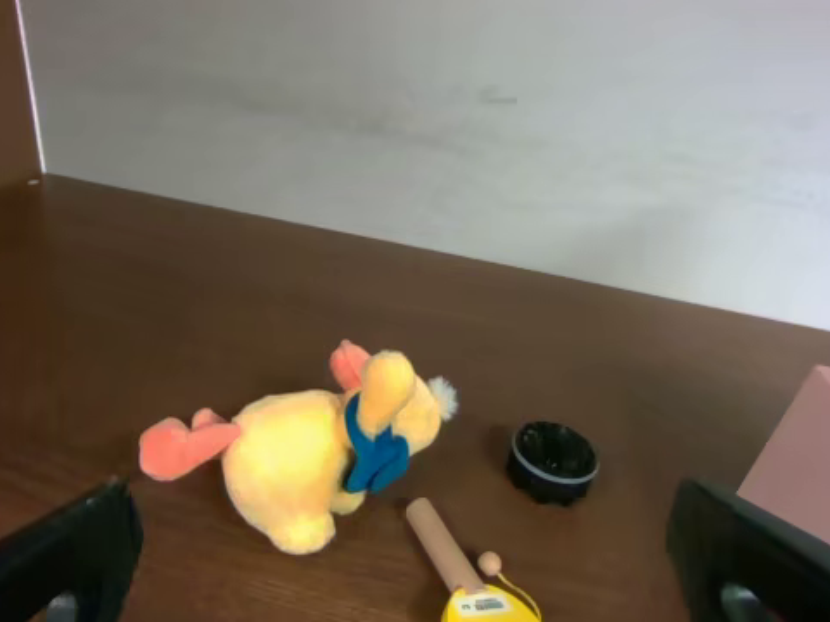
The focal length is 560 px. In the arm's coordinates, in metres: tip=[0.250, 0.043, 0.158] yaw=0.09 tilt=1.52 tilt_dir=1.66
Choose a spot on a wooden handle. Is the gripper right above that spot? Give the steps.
Wooden handle: at (443, 550)
Going straight down, the gripper lands: below the picture
Error right in the picture ≈ 0.040 m
Error up in the picture ≈ 0.118 m
Picture right, in the arm's axes = (cos(yaw), sin(yaw)) = (cos(0.09), sin(0.09)) = (0.996, 0.090)
Picture up, in the arm's axes = (-sin(yaw), cos(yaw)) = (-0.090, 0.996)
Move = error right × picture right + error up × picture up = 0.040 × (0.996, 0.090) + 0.118 × (-0.090, 0.996) = (0.029, 0.121) m
New position = tip + move = (0.250, 0.043) + (0.029, 0.121) = (0.279, 0.164) m
Length of the move = √(0.029² + 0.121²) = 0.124 m
Lined up (within 0.02 m)? 0.124 ≥ 0.02, so no
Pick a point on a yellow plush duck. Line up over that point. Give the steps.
Yellow plush duck: at (315, 446)
Going straight down, the gripper lands: below the picture
Error right in the picture ≈ -0.028 m
Error up in the picture ≈ 0.134 m
Picture right, in the arm's axes = (cos(yaw), sin(yaw)) = (cos(0.09), sin(0.09)) = (0.996, 0.090)
Picture up, in the arm's axes = (-sin(yaw), cos(yaw)) = (-0.090, 0.996)
Move = error right × picture right + error up × picture up = -0.028 × (0.996, 0.090) + 0.134 × (-0.090, 0.996) = (-0.040, 0.131) m
New position = tip + move = (0.250, 0.043) + (-0.040, 0.131) = (0.210, 0.174) m
Length of the move = √((-0.040)² + 0.131²) = 0.137 m
Lined up already (within 0.02 m)? 0.137 ≥ 0.02, so no
